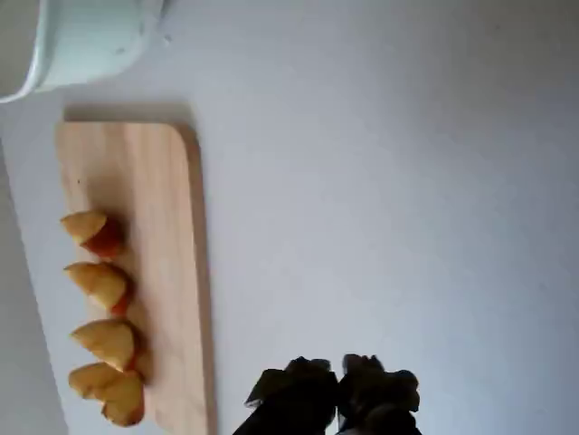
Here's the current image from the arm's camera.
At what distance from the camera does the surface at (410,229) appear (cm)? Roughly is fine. 13 cm.
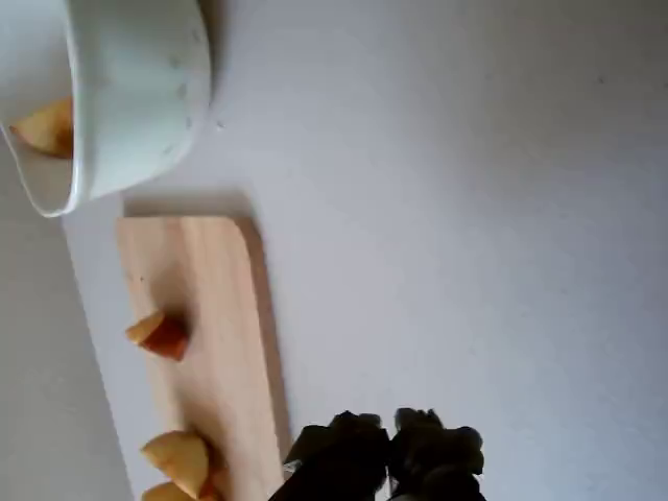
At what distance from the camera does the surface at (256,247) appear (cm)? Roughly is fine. 20 cm.
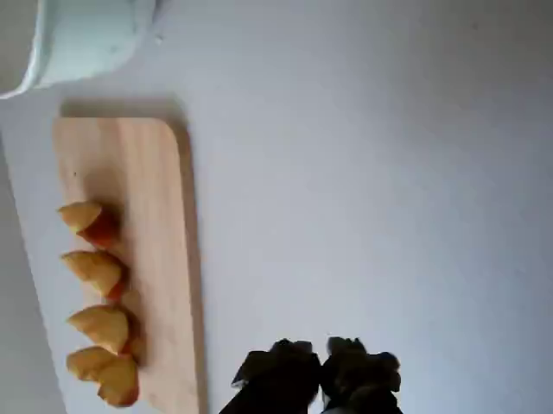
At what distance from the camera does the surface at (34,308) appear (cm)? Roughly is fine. 42 cm.
